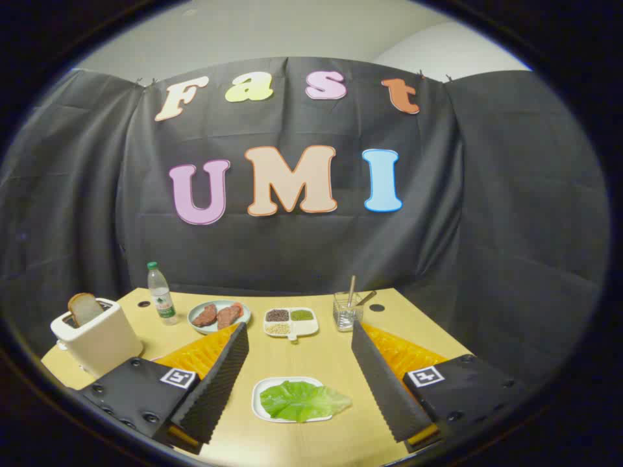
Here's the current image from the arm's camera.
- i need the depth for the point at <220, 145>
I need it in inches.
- about 31.4in
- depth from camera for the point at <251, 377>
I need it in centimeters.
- about 35.5cm
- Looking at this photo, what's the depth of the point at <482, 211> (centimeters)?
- about 71.4cm
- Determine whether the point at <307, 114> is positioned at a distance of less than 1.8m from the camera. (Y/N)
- Y
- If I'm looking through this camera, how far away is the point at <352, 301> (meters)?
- about 0.605m
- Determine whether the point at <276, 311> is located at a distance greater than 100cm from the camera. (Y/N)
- N
